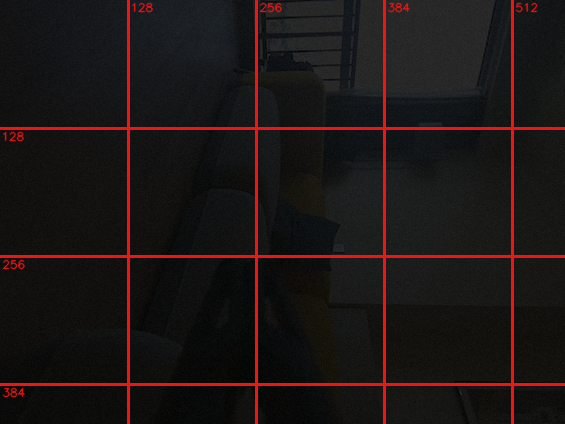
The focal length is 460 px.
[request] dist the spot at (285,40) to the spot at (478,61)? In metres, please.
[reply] 1.50 meters
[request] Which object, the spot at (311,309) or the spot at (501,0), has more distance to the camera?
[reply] the spot at (501,0)
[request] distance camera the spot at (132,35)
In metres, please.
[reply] 1.29 meters
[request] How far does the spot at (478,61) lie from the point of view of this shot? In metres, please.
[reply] 3.59 meters
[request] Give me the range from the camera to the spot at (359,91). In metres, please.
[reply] 3.63 meters
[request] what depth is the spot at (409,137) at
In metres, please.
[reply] 3.73 meters
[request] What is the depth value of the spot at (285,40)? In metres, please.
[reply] 3.45 meters
